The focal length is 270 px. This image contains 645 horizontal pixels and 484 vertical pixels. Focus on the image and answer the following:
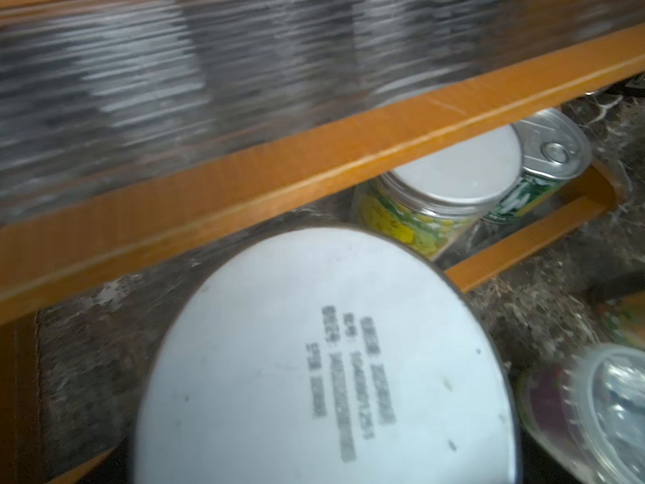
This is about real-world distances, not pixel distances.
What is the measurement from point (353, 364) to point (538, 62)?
0.418 feet

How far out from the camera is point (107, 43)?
11.1cm

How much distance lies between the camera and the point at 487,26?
12.4 centimetres

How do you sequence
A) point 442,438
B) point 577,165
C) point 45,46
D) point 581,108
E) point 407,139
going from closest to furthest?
point 442,438 → point 407,139 → point 45,46 → point 577,165 → point 581,108

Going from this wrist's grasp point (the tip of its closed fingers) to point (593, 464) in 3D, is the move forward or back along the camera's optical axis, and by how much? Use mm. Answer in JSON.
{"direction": "forward", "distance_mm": 41}

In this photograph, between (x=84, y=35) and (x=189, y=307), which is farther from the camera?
(x=84, y=35)

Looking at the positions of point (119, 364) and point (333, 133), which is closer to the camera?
point (333, 133)

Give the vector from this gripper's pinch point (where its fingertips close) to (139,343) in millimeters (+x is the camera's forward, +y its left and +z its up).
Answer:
(107, 136, -21)

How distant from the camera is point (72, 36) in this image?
111mm

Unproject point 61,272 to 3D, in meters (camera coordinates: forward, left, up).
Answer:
(0.063, 0.059, -0.006)

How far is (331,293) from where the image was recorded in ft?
0.228

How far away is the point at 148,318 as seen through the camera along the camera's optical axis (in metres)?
0.211

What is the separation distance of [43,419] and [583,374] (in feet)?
1.075

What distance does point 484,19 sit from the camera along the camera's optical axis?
127 millimetres

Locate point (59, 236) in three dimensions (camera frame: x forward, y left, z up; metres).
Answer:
(0.067, 0.063, 0.001)

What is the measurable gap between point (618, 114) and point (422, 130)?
0.442 meters

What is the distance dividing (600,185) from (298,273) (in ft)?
1.029

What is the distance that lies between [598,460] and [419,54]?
20.3 cm

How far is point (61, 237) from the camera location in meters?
0.067

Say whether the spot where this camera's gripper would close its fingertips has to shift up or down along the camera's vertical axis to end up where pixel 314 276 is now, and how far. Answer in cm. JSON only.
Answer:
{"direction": "up", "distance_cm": 4.0}

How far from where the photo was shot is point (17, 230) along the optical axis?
6.8 centimetres

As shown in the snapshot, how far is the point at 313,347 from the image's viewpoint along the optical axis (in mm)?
63

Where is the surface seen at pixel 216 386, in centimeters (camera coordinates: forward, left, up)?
(5.9, 2.2, -2.8)

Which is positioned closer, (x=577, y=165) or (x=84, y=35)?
(x=84, y=35)

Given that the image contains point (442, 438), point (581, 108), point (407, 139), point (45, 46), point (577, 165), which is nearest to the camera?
point (442, 438)

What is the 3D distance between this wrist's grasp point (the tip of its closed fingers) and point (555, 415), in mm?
154

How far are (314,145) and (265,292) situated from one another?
43 millimetres
